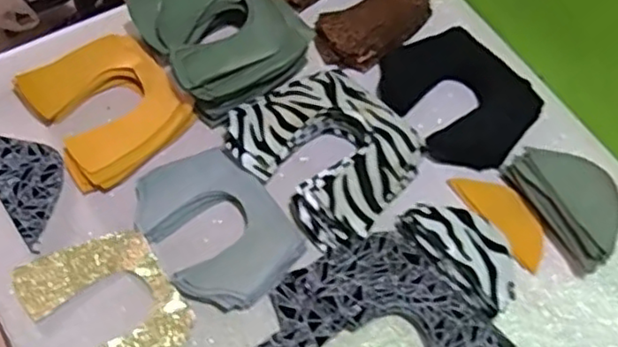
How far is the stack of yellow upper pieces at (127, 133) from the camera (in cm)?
65.9
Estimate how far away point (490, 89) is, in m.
0.65
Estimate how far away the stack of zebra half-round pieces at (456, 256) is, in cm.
58.9
